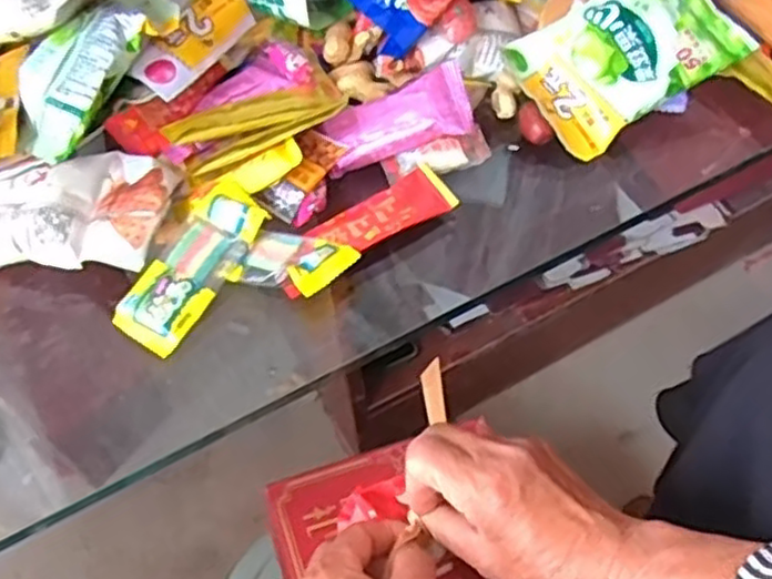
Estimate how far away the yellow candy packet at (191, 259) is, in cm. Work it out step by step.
Edge pixels: (247, 194), (128, 337)
Actual size ≈ 9.8 cm
Size in pixels = sqrt((247 - 128)^2 + (337 - 194)^2) = 186 px
Focal length ≈ 770 px
Depth = focal length * actual size / size in pixels = 770 * 9.8 / 186 = 40.6 cm
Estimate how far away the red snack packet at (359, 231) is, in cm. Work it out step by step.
Edge pixels: (281, 286), (451, 190)
Actual size ≈ 10.6 cm
Size in pixels = sqrt((451 - 281)^2 + (286 - 190)^2) = 195 px
Depth = focal length * actual size / size in pixels = 770 * 10.6 / 195 = 41.9 cm
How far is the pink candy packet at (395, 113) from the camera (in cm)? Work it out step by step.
Edge pixels: (326, 138), (466, 90)
Actual size ≈ 8.6 cm
Size in pixels = sqrt((466 - 326)^2 + (138 - 90)^2) = 148 px
Depth = focal length * actual size / size in pixels = 770 * 8.6 / 148 = 44.7 cm
